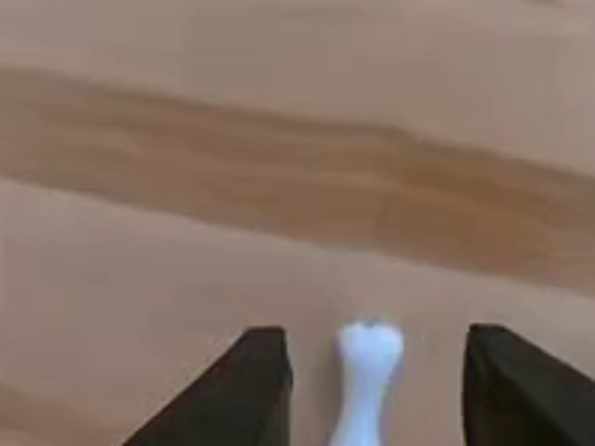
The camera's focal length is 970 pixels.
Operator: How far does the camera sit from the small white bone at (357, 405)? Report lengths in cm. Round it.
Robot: 14 centimeters
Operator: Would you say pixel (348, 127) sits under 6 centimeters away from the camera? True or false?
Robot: false
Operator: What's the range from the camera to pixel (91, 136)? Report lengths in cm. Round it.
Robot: 14 centimeters
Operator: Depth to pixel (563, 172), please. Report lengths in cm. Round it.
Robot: 14 centimeters
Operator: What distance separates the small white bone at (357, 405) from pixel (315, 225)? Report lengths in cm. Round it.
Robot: 3 centimeters
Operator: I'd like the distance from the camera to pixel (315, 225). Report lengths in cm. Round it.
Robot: 14 centimeters
